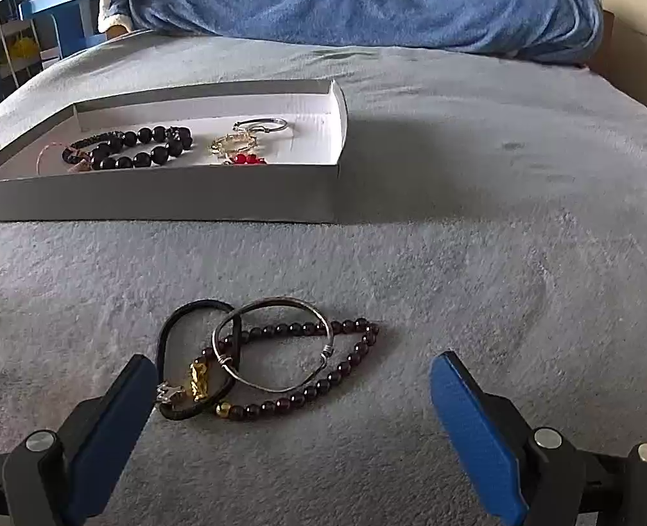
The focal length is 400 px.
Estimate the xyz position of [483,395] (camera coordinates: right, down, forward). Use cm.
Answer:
(4.0, 3.2, 8.8)

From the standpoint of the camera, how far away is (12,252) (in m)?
0.20

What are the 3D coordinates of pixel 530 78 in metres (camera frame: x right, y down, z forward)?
(0.403, -0.346, 0.621)

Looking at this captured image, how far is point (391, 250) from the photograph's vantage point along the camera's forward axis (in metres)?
0.21

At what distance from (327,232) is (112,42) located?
0.93 m

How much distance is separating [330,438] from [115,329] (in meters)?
0.11

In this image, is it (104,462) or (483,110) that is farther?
(483,110)

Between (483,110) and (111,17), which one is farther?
(111,17)

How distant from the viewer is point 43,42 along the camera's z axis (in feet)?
5.11

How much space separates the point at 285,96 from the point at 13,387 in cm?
33.2

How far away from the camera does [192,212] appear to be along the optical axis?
223mm

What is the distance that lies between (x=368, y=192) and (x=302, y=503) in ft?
0.65

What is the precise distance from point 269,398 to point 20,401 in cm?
11.0

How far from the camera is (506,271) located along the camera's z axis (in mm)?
197

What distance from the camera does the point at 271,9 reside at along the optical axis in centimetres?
87.3

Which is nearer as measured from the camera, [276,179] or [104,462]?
[104,462]

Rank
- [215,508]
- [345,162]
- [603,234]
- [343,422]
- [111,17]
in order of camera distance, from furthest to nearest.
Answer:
1. [111,17]
2. [345,162]
3. [603,234]
4. [343,422]
5. [215,508]

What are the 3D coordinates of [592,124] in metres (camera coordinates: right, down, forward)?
(0.372, -0.185, 0.424)

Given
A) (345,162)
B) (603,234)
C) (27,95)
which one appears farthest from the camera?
(27,95)

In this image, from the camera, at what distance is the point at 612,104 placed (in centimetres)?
53.7

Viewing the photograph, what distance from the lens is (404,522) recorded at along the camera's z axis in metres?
0.10

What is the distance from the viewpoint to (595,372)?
0.14m

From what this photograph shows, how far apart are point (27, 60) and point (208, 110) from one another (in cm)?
217.0
